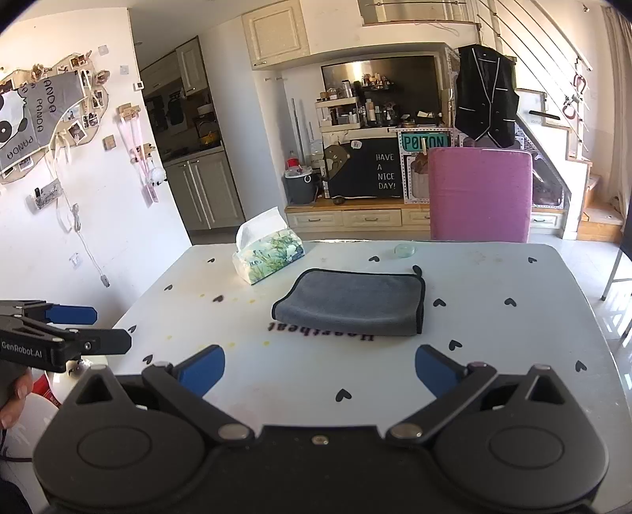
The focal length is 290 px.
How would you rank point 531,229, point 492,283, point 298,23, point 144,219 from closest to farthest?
point 492,283 < point 144,219 < point 298,23 < point 531,229

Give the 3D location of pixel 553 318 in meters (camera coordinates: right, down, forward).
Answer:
(0.457, 0.087, 0.443)

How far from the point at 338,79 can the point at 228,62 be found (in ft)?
2.987

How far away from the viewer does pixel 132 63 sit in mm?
905

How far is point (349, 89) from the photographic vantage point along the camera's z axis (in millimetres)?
1857

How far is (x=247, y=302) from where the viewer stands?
0.668m

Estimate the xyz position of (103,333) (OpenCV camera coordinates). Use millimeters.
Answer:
(-149, 41, 157)

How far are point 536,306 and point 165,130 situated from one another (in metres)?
3.621

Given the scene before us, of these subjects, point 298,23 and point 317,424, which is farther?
point 298,23

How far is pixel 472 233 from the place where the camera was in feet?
5.966

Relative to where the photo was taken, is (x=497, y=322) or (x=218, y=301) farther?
(x=218, y=301)

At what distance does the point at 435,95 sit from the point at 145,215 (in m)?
2.235

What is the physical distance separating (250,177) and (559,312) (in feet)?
7.820

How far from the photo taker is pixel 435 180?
173.6 centimetres

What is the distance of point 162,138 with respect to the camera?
279.0cm

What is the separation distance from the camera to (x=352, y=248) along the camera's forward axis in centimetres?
78.7

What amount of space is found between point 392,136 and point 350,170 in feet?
1.444

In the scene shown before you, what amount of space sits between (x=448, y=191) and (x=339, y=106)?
3.406ft

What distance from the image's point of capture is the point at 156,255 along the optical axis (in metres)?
1.274

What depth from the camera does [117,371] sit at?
0.526m

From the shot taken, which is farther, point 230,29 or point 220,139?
point 220,139

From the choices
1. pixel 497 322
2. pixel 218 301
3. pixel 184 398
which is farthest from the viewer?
pixel 218 301

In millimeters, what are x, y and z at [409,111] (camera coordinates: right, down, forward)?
(701, -1310, 2044)
